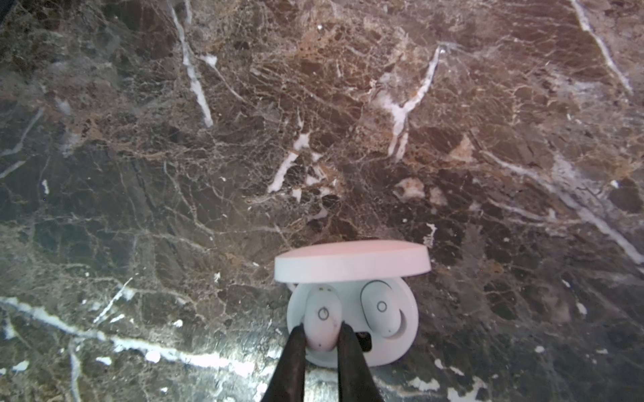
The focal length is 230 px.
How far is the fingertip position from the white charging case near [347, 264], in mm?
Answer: 42 millimetres
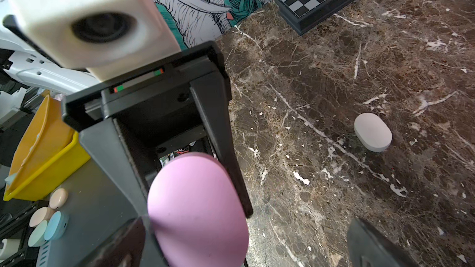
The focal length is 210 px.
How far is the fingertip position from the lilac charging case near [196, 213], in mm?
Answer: 22 millimetres
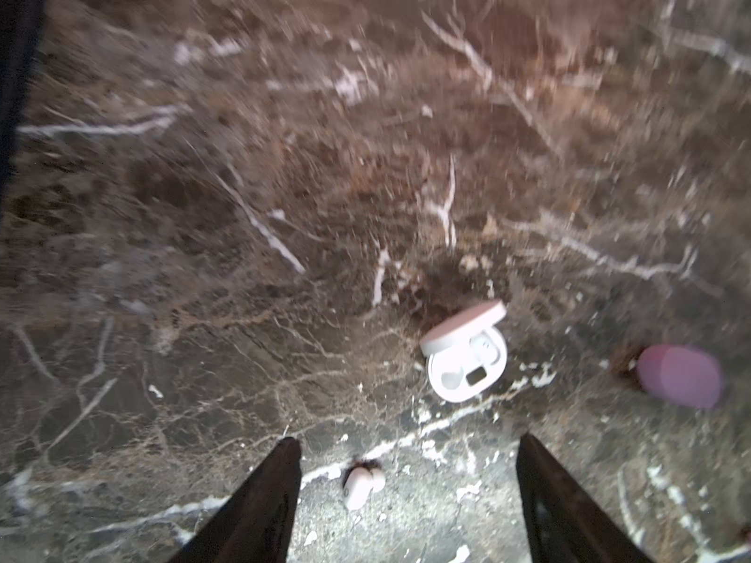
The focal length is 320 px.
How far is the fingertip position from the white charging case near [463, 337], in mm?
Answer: 96 millimetres
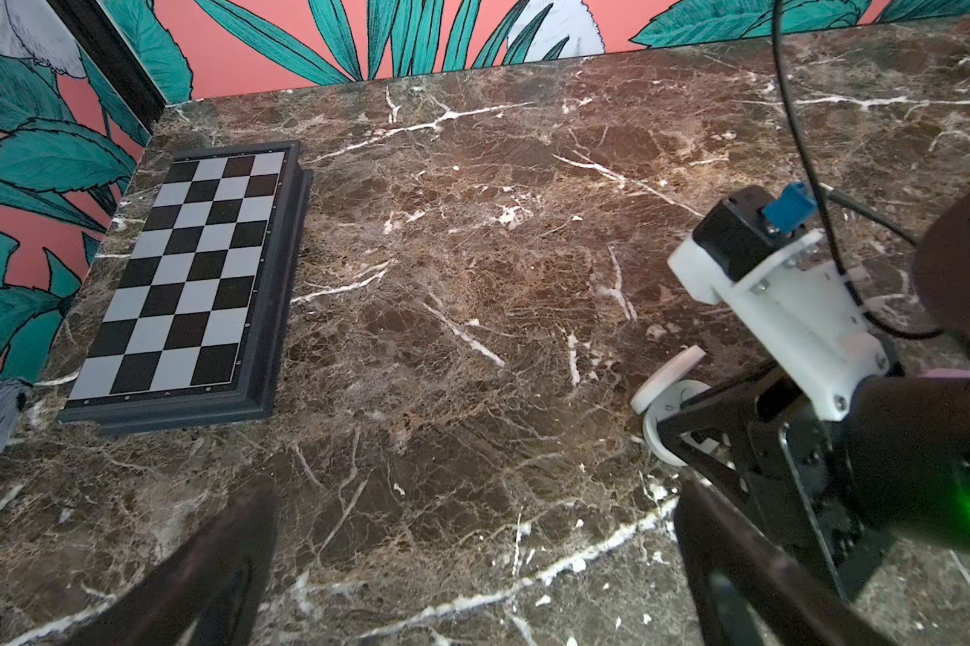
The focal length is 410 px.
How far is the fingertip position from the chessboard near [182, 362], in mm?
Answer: 280 millimetres
